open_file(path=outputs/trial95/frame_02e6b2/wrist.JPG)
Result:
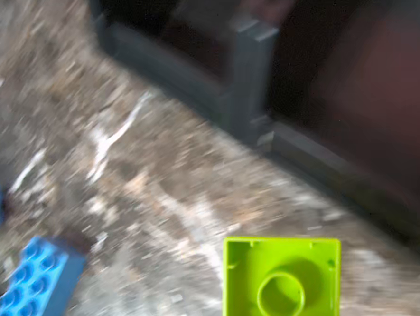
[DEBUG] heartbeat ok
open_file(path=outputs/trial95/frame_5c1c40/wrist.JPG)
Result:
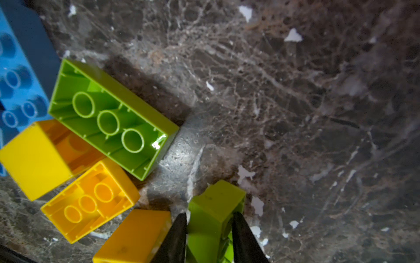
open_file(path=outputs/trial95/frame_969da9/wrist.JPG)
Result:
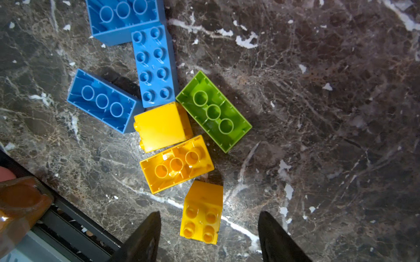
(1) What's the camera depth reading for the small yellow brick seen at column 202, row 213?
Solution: 11.9 centimeters
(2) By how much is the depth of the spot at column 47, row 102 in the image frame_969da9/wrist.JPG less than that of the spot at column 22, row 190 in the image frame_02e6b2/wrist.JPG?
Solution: 11.5 centimeters
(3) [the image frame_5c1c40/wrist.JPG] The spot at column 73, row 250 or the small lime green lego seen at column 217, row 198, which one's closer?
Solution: the small lime green lego seen at column 217, row 198
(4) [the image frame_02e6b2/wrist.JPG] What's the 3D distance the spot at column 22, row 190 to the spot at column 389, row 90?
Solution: 27.7 centimeters
